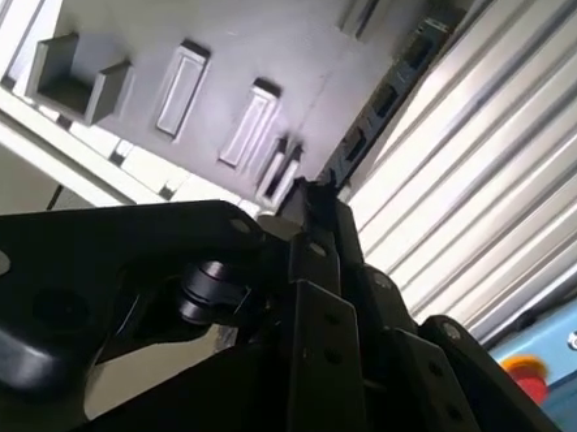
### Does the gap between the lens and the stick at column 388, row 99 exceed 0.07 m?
yes

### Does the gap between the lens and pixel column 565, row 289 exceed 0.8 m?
no

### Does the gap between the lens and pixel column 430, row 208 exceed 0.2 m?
yes

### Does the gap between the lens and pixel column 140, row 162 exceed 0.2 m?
yes

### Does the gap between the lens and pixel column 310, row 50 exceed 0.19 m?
yes

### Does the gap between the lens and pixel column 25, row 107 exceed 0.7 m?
no

